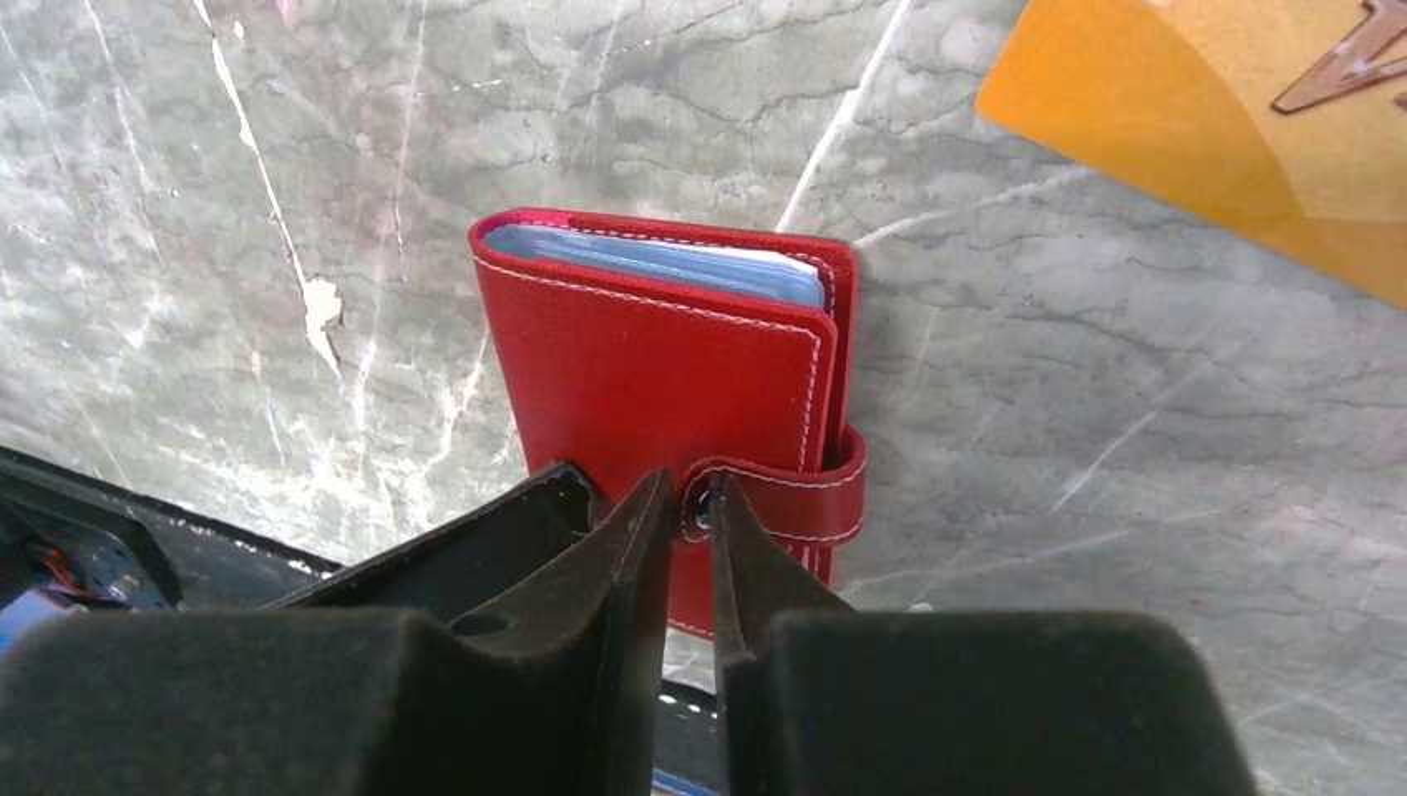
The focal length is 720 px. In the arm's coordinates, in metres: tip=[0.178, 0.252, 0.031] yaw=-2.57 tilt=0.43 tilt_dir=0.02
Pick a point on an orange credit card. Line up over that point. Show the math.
Orange credit card: at (1228, 100)
Going straight down, the gripper lands at: (727, 420)
Error right in the image ≈ 0.073 m
Error up in the image ≈ 0.078 m
Image right, in the arm's axes = (cos(yaw), sin(yaw)) = (cos(-2.57), sin(-2.57)) = (-0.841, -0.541)
Image up, in the arm's axes = (-sin(yaw), cos(yaw)) = (0.541, -0.841)
Move = error right * image right + error up * image up = 0.073 * (-0.841, -0.541) + 0.078 * (0.541, -0.841) = (-0.019, -0.105) m
Goal = tip + move = (0.178, 0.252) + (-0.019, -0.105) = (0.159, 0.147) m
Length of the move = sqrt((-0.019)^2 + (-0.105)^2) = 0.107 m
Lined up already (within 0.02 m)? 0.107 >= 0.02, so no
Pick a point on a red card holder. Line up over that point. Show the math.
Red card holder: at (681, 377)
Going straight down, the gripper lands at: (727, 420)
Error right in the image ≈ -0.002 m
Error up in the image ≈ 0.024 m
Image right, in the arm's axes = (cos(yaw), sin(yaw)) = (cos(-2.57), sin(-2.57)) = (-0.841, -0.541)
Image up, in the arm's axes = (-sin(yaw), cos(yaw)) = (0.541, -0.841)
Move = error right * image right + error up * image up = -0.002 * (-0.841, -0.541) + 0.024 * (0.541, -0.841) = (0.015, -0.019) m
Goal = tip + move = (0.178, 0.252) + (0.015, -0.019) = (0.193, 0.233) m
Length of the move = sqrt(0.015^2 + (-0.019)^2) = 0.024 m
Lined up already (within 0.02 m)? 0.024 >= 0.02, so no
